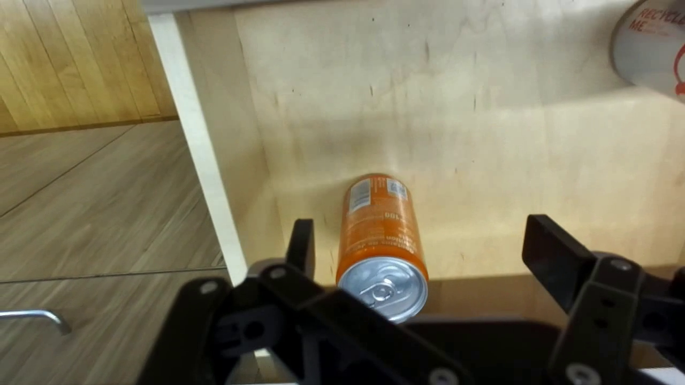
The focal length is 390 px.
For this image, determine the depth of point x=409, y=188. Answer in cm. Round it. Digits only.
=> 31
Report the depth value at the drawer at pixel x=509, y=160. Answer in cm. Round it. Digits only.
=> 30
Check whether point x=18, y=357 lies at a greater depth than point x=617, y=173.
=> Yep.
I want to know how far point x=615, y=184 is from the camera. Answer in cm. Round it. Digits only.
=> 30
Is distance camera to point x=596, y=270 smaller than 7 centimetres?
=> Nope.
